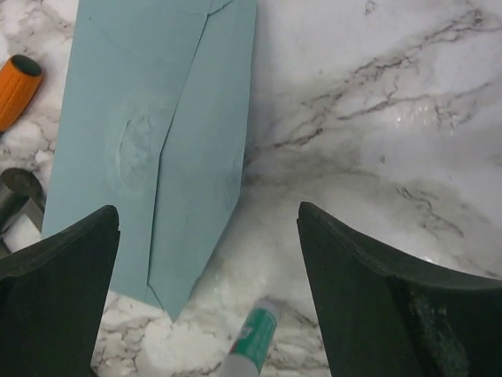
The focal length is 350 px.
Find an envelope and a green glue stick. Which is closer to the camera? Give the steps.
Envelope: at (152, 133), depth ≈ 24.4 cm
Green glue stick: at (245, 359), depth ≈ 18.2 cm
Compare the depths: 18.2 < 24.4
Closer to the camera: green glue stick
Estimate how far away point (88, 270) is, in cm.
11.3
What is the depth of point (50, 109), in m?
0.273
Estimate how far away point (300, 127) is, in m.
0.210
